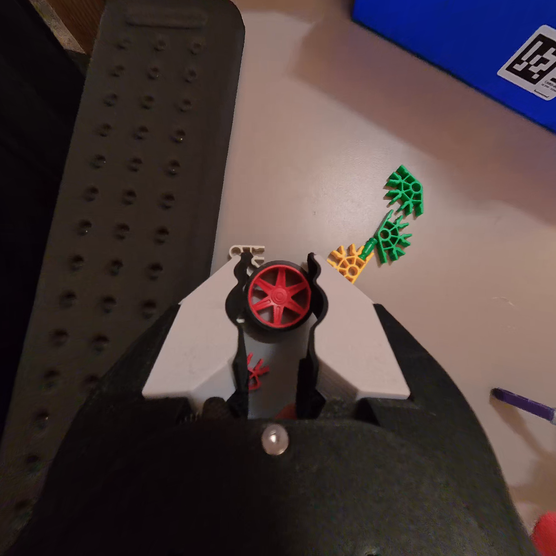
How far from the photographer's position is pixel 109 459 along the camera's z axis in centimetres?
4.9

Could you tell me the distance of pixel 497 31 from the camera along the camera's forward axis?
0.145 m

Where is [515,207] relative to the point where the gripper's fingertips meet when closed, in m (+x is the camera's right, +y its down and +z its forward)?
(0.171, -0.036, 0.016)

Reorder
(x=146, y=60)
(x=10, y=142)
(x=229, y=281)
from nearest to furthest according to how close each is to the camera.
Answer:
(x=229, y=281)
(x=10, y=142)
(x=146, y=60)

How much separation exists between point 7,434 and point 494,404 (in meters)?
0.286

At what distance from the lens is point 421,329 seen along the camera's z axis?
0.157 metres

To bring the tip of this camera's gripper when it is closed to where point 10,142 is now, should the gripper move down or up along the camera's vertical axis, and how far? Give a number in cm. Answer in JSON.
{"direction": "up", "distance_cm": 6.2}

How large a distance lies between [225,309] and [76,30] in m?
0.636

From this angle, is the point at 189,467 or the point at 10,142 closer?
the point at 189,467

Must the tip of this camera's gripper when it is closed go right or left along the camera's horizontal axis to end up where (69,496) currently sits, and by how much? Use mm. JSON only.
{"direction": "left", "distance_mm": 40}

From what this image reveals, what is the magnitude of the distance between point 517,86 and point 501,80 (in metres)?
0.011

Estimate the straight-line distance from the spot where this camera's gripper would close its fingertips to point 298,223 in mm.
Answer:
29

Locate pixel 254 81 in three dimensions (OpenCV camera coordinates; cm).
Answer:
(-1.8, -14.8, 17.6)

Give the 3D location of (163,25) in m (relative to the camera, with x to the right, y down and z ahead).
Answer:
(-0.078, -0.172, 0.159)

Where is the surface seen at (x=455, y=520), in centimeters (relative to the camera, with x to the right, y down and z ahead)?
(3.0, 4.1, 3.9)

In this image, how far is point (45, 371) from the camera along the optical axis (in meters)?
0.128

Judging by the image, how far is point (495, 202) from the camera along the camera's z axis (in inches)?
6.65

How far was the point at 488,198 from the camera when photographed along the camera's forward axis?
16.9 cm

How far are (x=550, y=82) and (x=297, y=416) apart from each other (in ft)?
0.889

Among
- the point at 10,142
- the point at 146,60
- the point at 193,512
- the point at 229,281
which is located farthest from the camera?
the point at 146,60

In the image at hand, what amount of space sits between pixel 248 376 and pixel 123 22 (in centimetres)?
25.1

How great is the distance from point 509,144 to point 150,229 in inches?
10.31

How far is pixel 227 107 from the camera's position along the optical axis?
0.161 meters

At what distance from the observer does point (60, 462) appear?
0.162 ft

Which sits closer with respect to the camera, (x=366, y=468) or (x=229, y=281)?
(x=366, y=468)

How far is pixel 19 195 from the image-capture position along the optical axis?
0.457 feet
